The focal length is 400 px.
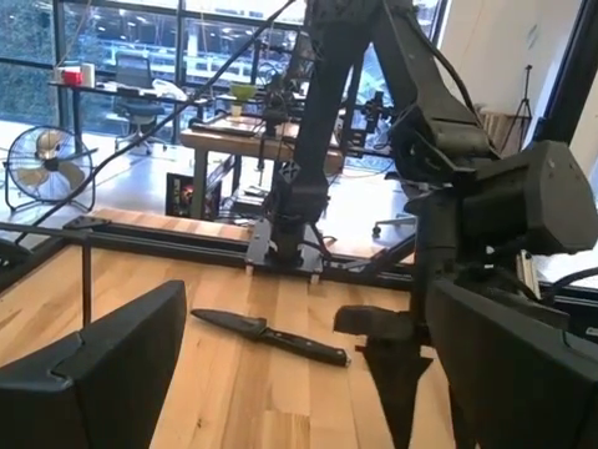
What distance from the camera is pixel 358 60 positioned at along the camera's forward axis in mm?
526

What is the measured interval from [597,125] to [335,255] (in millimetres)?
4012

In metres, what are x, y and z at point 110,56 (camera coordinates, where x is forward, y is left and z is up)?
(3.991, 1.923, 1.705)

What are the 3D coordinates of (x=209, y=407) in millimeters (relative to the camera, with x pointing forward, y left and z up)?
(384, 87, -177)

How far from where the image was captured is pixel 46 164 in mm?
2923

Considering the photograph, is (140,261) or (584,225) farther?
(140,261)

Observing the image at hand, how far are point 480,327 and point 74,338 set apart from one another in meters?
0.079

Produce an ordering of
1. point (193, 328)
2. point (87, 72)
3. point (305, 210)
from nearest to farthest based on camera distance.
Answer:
point (193, 328), point (305, 210), point (87, 72)

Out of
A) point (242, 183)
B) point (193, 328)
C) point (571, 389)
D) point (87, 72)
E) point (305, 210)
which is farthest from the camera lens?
point (87, 72)

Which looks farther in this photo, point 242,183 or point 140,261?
point 242,183

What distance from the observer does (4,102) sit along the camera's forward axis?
13.566ft

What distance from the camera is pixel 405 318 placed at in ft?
0.969

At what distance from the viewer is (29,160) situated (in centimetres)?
290.2

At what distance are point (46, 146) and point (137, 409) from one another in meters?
3.599

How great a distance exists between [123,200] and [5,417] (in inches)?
131.78

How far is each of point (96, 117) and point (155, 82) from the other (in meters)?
0.746

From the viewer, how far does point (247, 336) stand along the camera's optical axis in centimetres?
49.4

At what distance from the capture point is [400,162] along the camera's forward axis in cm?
36.7

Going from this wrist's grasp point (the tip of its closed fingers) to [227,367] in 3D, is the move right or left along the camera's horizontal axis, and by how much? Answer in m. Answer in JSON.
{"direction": "left", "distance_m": 0.084}

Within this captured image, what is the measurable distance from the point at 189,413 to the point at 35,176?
317.1 centimetres

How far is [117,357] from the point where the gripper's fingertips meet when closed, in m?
0.056

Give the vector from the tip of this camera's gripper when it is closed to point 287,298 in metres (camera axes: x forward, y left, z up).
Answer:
(0.487, 0.022, -0.089)

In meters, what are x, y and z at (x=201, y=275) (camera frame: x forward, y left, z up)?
(0.627, 0.155, -0.079)

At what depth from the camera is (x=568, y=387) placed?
0.210ft

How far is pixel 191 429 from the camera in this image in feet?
1.168

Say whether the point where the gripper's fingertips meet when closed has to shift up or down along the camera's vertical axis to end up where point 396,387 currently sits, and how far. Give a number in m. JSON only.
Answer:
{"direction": "down", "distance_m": 0.101}
